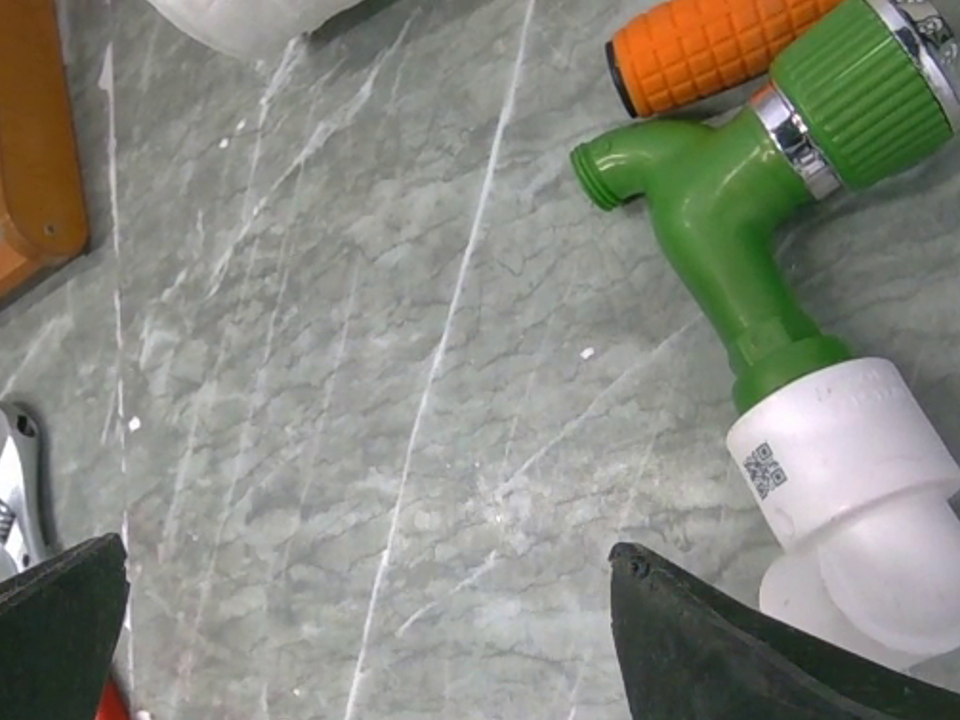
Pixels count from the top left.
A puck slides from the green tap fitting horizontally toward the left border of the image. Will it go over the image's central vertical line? yes
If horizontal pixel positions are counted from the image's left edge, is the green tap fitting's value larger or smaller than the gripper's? larger
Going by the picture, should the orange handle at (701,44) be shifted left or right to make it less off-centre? left
